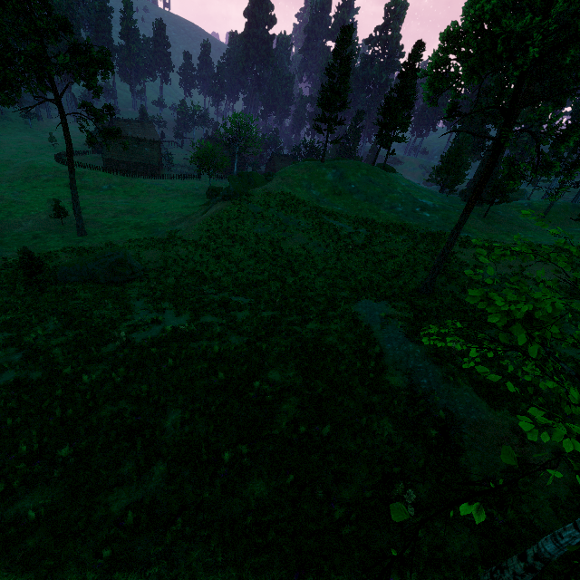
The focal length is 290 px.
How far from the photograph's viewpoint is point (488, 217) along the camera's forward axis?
39594 mm

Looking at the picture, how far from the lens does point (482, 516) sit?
8.18 ft

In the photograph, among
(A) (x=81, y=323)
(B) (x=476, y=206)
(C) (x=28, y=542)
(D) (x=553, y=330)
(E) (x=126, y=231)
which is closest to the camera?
(D) (x=553, y=330)

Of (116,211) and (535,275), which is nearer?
(535,275)

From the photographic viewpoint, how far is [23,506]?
6.15 meters

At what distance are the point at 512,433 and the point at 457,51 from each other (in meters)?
15.7

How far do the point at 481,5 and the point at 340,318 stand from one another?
1459 cm

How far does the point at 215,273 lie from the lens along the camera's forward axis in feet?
86.3

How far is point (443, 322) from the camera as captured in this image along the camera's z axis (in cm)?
1642

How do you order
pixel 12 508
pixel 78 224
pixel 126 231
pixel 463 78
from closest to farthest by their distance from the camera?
pixel 12 508 < pixel 463 78 < pixel 78 224 < pixel 126 231

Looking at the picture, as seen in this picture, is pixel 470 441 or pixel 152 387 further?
pixel 152 387

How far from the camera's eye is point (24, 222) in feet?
127

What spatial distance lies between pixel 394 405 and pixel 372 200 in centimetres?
3664

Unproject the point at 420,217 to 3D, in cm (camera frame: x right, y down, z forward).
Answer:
(1712, -961, 3819)

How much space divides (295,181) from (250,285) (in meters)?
23.7

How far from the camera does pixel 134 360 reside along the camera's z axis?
11578 mm

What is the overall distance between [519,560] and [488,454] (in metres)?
3.33

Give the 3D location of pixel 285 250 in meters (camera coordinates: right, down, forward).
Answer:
(-0.50, -3.97, 29.19)

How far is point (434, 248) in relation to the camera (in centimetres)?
2670

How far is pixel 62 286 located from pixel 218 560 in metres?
24.4

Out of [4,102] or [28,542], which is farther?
[4,102]

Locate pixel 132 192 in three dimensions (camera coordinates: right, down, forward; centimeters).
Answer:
(-3157, -1956, 5822)

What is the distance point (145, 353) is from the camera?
11734 mm
